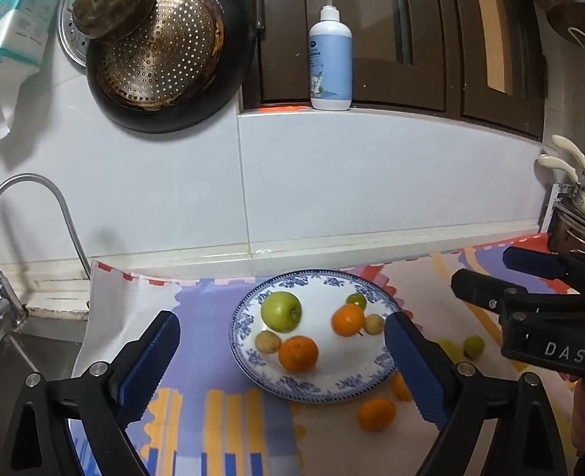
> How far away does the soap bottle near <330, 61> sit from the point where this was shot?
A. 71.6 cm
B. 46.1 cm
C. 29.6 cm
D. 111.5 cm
C. 29.6 cm
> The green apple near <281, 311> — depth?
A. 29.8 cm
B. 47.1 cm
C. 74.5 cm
A. 29.8 cm
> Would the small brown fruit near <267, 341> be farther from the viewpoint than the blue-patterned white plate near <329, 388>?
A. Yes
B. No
A. Yes
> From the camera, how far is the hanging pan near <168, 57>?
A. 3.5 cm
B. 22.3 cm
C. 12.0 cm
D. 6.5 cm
B. 22.3 cm
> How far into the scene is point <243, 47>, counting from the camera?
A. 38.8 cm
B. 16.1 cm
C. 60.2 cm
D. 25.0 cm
D. 25.0 cm
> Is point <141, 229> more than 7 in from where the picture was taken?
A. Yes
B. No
A. Yes
